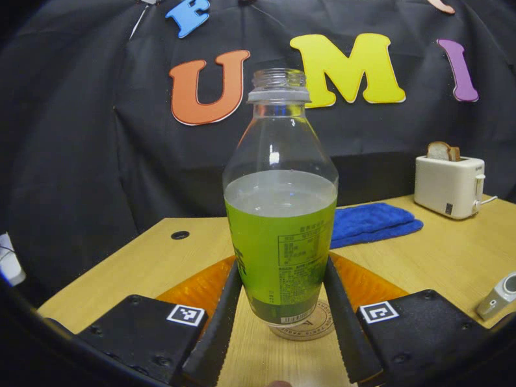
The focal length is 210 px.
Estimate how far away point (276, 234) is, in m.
0.092
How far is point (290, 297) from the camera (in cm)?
10.7
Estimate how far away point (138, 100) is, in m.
0.601
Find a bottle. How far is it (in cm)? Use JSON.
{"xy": [280, 219], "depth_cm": 8.9}
